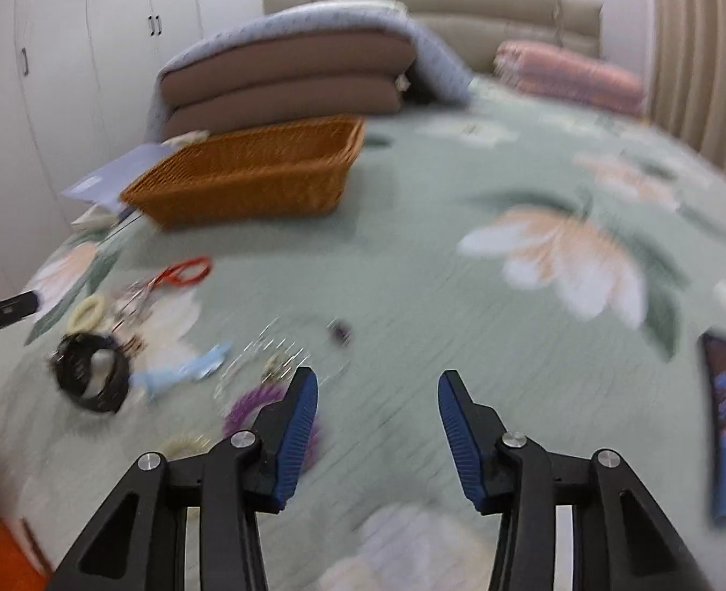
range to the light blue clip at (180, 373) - 20 cm
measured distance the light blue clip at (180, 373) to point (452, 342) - 18 cm
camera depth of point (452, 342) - 20 cm
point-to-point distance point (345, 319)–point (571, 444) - 16 cm
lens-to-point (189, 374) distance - 20 cm
